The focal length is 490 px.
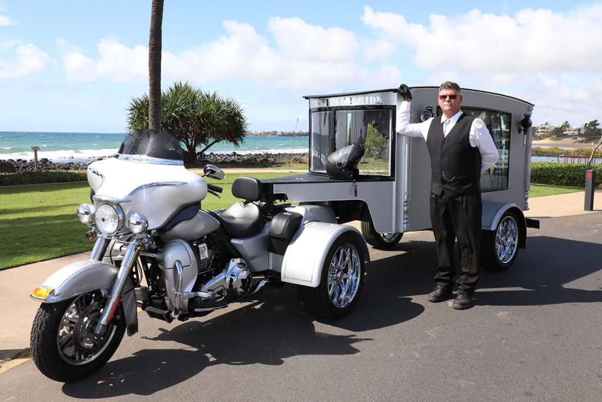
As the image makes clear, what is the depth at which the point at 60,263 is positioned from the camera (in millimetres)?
6254

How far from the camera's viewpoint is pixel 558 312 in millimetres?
4855

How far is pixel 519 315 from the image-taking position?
4.78 meters

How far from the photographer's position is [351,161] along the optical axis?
5.30 m

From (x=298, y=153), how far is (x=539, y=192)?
2517 centimetres

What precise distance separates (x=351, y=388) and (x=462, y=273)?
2.30m

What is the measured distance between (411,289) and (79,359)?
353 centimetres

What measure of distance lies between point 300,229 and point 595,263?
4.61 metres

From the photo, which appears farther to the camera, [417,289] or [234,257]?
[417,289]

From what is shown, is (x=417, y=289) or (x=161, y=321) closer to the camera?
(x=161, y=321)

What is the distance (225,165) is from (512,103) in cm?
2130

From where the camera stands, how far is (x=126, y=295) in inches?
138

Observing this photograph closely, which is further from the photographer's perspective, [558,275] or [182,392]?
[558,275]

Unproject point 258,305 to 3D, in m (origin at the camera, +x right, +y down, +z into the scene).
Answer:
(-0.43, 1.07, 5.05)

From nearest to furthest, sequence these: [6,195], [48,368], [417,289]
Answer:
[48,368] < [417,289] < [6,195]

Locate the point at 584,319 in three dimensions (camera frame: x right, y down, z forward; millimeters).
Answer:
(2680, 1119, 4664)

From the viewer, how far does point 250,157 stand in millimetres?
33969

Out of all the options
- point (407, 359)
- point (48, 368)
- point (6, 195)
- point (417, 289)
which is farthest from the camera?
point (6, 195)

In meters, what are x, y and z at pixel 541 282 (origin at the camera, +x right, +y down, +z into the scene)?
(2.86, 0.97, 5.86)

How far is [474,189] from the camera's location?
197 inches

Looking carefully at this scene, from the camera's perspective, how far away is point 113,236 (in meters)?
3.45

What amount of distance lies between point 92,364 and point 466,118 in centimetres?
395

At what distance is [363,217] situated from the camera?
18.4 ft
